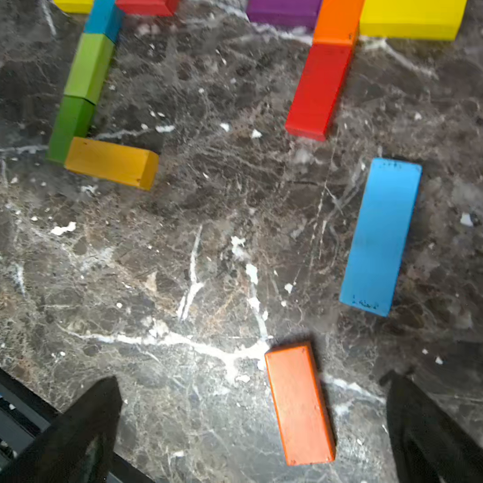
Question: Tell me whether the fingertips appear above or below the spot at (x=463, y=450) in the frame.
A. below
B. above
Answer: B. above

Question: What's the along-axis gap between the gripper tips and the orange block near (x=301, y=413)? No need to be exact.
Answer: 2 in

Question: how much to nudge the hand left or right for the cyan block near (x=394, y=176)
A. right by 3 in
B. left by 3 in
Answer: A. right by 3 in

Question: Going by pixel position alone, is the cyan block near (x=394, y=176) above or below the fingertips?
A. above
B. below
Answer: A. above

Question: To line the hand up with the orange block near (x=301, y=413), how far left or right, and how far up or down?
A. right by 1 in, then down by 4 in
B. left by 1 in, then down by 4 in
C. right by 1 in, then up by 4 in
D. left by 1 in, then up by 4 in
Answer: A. right by 1 in, then down by 4 in

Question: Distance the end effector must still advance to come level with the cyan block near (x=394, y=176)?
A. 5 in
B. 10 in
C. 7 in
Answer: A. 5 in

